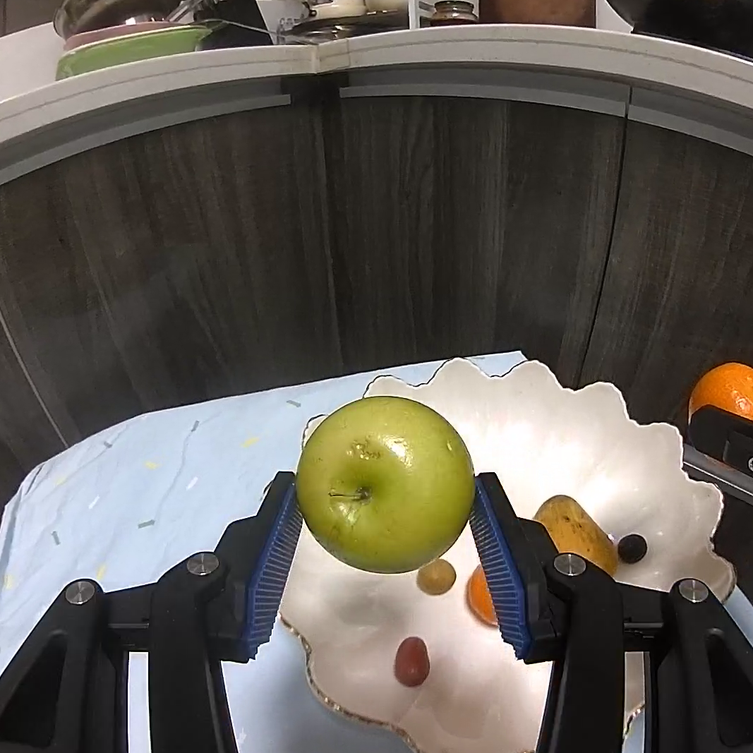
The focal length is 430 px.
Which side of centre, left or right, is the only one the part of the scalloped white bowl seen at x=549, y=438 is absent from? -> left
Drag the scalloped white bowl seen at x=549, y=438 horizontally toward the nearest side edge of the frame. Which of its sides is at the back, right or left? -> left
